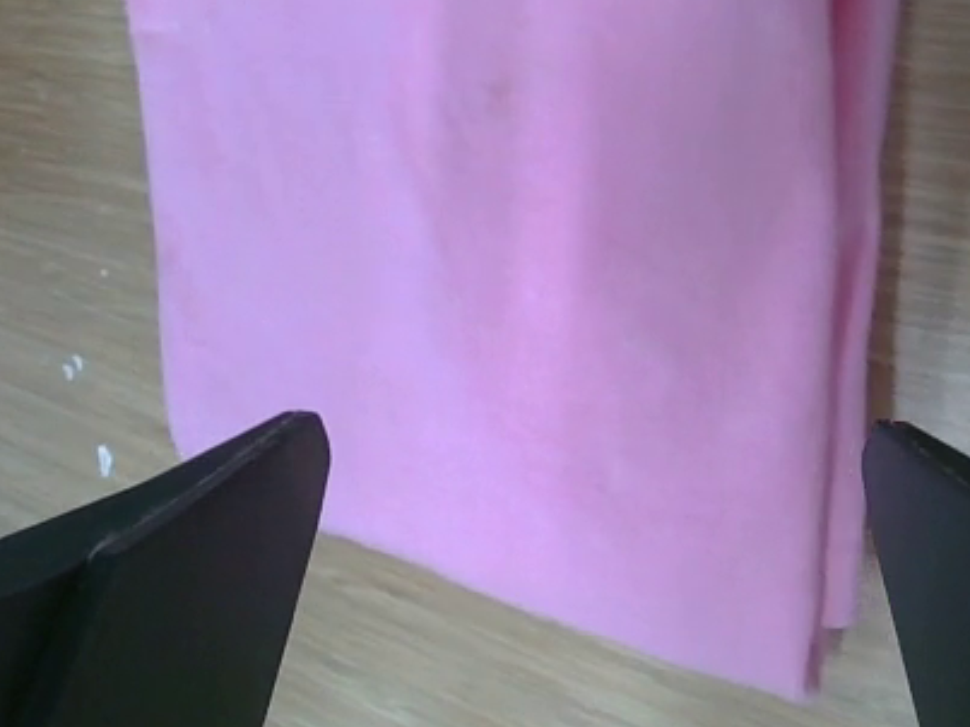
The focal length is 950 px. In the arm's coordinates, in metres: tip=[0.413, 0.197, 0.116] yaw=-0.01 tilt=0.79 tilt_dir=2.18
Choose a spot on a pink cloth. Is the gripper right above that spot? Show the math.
Pink cloth: pixel (513, 80)
Where the gripper would land: (735, 345)
Error right in the picture ≈ -0.058 m
Error up in the picture ≈ 0.053 m
Picture right, in the arm's axes = (cos(yaw), sin(yaw)) = (cos(-0.01), sin(-0.01)) = (1.000, -0.010)
Picture up, in the arm's axes = (-sin(yaw), cos(yaw)) = (0.010, 1.000)
Move = error right × picture right + error up × picture up = -0.058 × (1.000, -0.010) + 0.053 × (0.010, 1.000) = (-0.057, 0.054) m
New position = tip + move = (0.413, 0.197) + (-0.057, 0.054) = (0.356, 0.251) m
Length of the move = √((-0.057)² + 0.054²) = 0.079 m
Lined up (within 0.02 m)? 0.079 ≥ 0.02, so no
